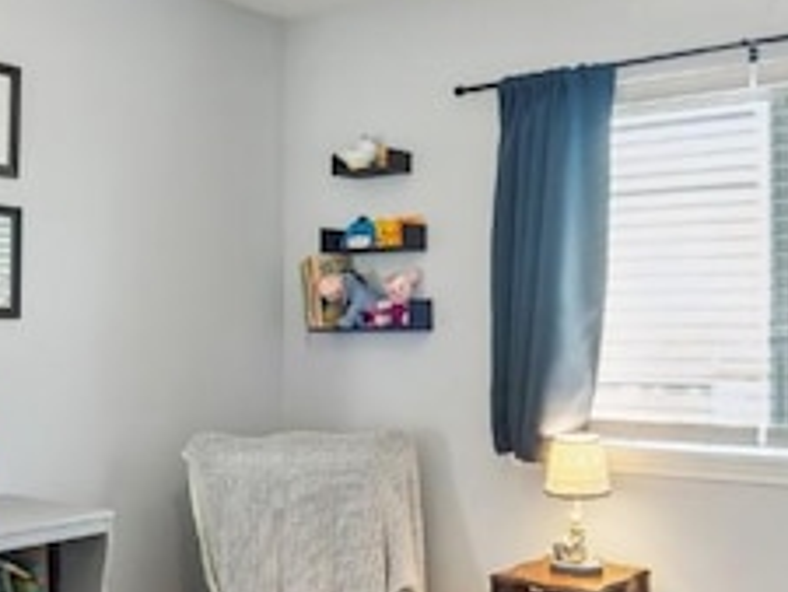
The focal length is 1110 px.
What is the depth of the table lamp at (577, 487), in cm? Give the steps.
Edges: (578, 429), (578, 575)
Actual span ≈ 40.1 cm
Span in the image = 575 − 429 = 146 px
Depth = focal length × actual span ÷ span in the image = 1110 × 40.1 ÷ 146 = 304.9 cm
